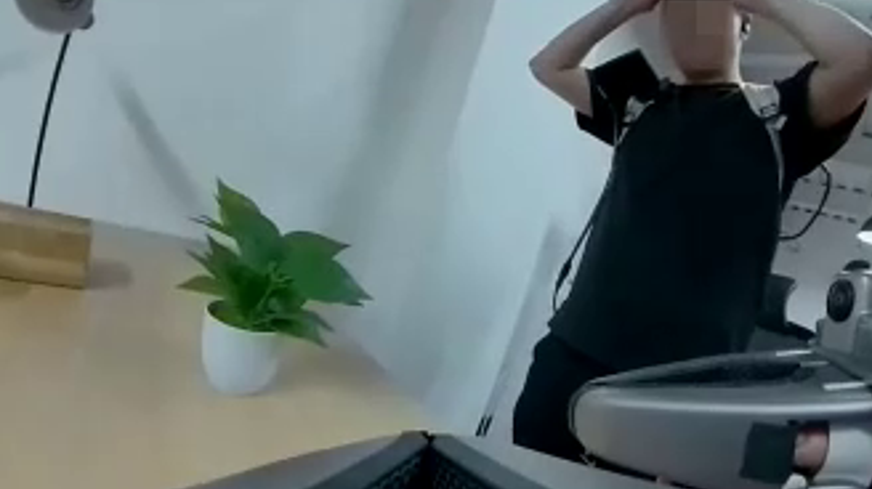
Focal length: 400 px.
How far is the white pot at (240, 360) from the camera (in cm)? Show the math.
Real size: about 8.0 cm
Edges: (202, 348), (276, 372)
Size in the image = sqrt((276 - 202)^2 + (372 - 348)^2) = 78 px
Distance = focal length * real size / size in the image = 400 * 8.0 / 78 = 41.0 cm
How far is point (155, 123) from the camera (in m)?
0.864
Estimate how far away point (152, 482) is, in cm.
24.1
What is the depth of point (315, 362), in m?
0.534
